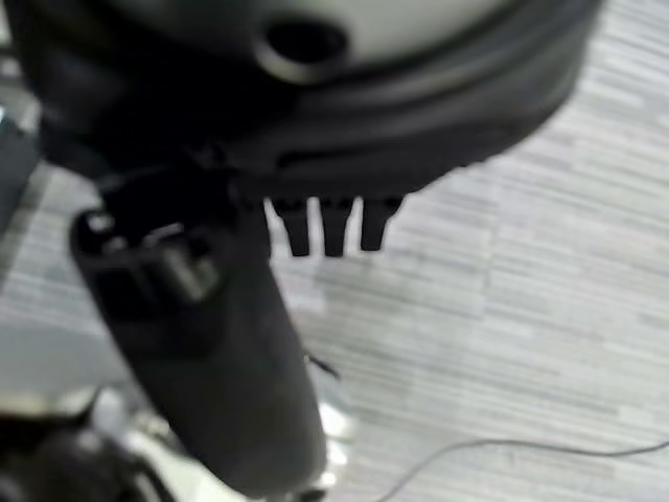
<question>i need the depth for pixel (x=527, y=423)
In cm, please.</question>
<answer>57.4 centimetres</answer>
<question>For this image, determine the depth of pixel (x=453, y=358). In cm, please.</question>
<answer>59.3 centimetres</answer>
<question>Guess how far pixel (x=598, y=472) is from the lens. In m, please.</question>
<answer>0.561 metres</answer>
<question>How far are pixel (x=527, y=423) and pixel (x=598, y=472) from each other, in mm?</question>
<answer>155 millimetres</answer>
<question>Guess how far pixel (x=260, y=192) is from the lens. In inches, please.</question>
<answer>2.6 inches</answer>
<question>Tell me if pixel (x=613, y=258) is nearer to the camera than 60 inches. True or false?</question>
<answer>true</answer>
